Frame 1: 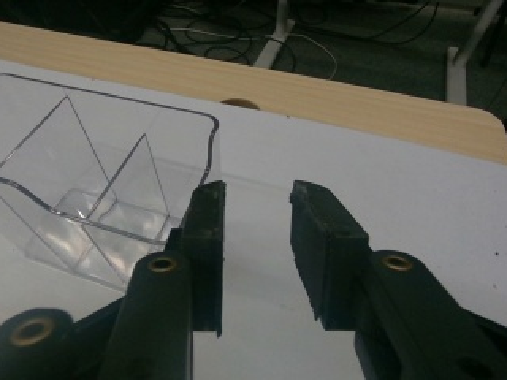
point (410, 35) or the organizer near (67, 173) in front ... the organizer near (67, 173)
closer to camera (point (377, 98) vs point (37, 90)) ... point (37, 90)
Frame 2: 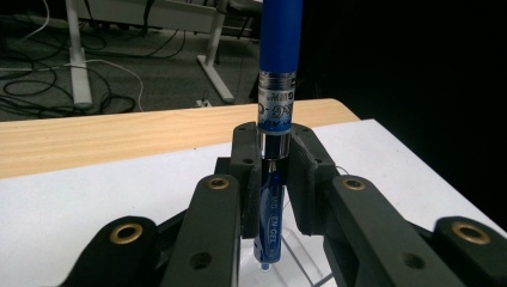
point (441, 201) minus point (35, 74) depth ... -0.773 m
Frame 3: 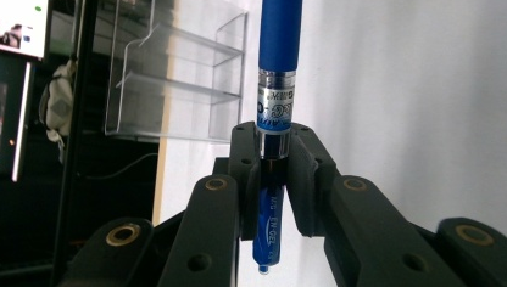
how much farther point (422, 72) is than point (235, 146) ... 0.037 m
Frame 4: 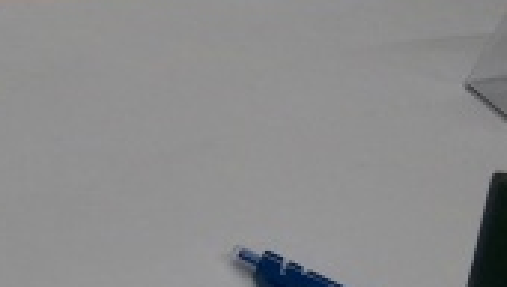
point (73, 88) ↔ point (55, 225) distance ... 0.099 m
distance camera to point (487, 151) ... 0.382 m
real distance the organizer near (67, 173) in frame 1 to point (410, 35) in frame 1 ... 1.737 m
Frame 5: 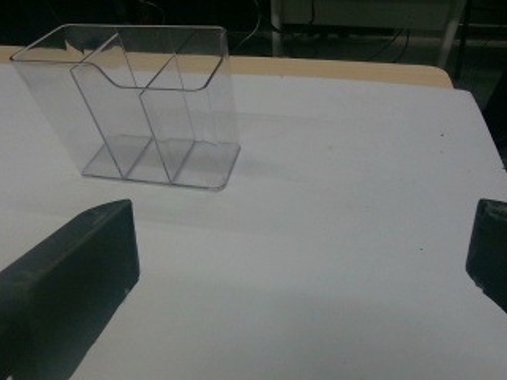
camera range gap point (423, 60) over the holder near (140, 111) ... 1.389 m
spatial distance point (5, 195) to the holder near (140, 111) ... 0.147 m
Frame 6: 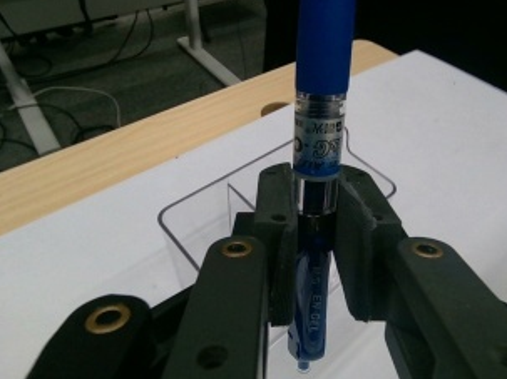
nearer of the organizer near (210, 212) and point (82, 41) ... the organizer near (210, 212)
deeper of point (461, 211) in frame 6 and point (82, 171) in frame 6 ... point (82, 171) in frame 6
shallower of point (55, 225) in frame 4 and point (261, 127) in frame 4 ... point (55, 225) in frame 4
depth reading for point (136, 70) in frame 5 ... 0.272 m
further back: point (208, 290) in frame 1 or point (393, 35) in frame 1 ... point (393, 35) in frame 1
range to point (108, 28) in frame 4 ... 0.379 m
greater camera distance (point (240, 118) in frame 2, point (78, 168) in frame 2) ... point (240, 118) in frame 2
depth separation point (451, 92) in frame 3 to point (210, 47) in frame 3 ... 0.107 m
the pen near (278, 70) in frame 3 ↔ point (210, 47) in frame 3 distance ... 0.167 m
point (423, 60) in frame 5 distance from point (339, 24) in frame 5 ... 0.506 m
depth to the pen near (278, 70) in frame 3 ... 0.072 m
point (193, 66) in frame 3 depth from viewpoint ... 0.213 m
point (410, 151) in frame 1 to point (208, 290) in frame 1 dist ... 0.248 m
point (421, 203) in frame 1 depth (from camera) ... 0.251 m
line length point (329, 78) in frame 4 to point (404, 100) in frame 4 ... 0.044 m
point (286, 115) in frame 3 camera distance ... 0.082 m
